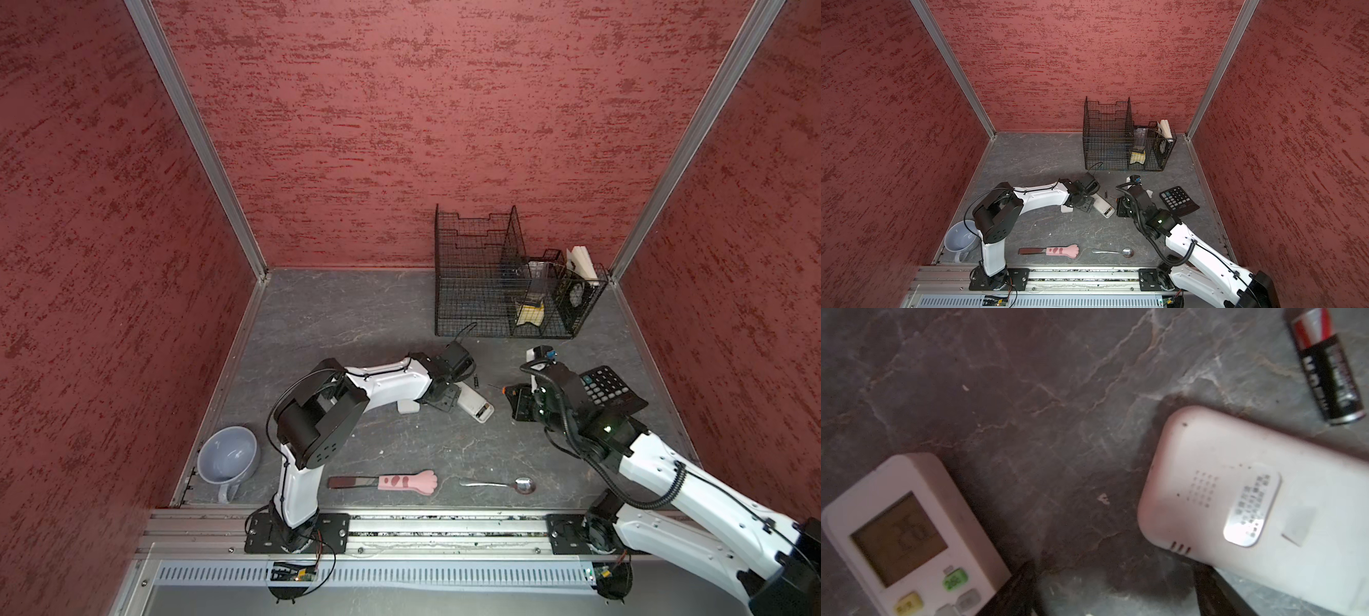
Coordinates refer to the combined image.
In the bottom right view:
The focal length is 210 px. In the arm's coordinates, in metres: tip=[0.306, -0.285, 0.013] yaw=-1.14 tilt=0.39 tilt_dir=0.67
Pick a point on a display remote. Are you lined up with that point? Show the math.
Display remote: at (898, 541)
Going straight down, the gripper lands at: (1112, 566)
Offset right in the picture ≈ -0.091 m
Offset up in the picture ≈ 0.015 m
Picture right, in the arm's axes = (cos(yaw), sin(yaw)) = (cos(-1.14), sin(-1.14)) = (0.418, -0.909)
Picture up, in the arm's axes = (-sin(yaw), cos(yaw)) = (0.909, 0.418)
Move = offset right * picture right + offset up * picture up = -0.091 * (0.418, -0.909) + 0.015 * (0.909, 0.418) = (-0.024, 0.089) m
Target = tip + move = (0.306, -0.285) + (-0.024, 0.089) = (0.282, -0.196) m
Distance to move = sqrt((-0.024)^2 + 0.089^2) = 0.092 m
Lined up (within 0.02 m)? 0.092 >= 0.02, so no
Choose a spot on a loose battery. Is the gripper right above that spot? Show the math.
Loose battery: at (1325, 364)
Going straight down, the gripper lands at: (1112, 566)
Offset right in the picture ≈ 0.081 m
Offset up in the picture ≈ 0.082 m
Picture right, in the arm's axes = (cos(yaw), sin(yaw)) = (cos(-1.14), sin(-1.14)) = (0.418, -0.909)
Picture up, in the arm's axes = (-sin(yaw), cos(yaw)) = (0.909, 0.418)
Move = offset right * picture right + offset up * picture up = 0.081 * (0.418, -0.909) + 0.082 * (0.909, 0.418) = (0.108, -0.039) m
Target = tip + move = (0.306, -0.285) + (0.108, -0.039) = (0.414, -0.324) m
Distance to move = sqrt(0.108^2 + (-0.039)^2) = 0.115 m
Lined up (within 0.02 m)? 0.115 >= 0.02, so no
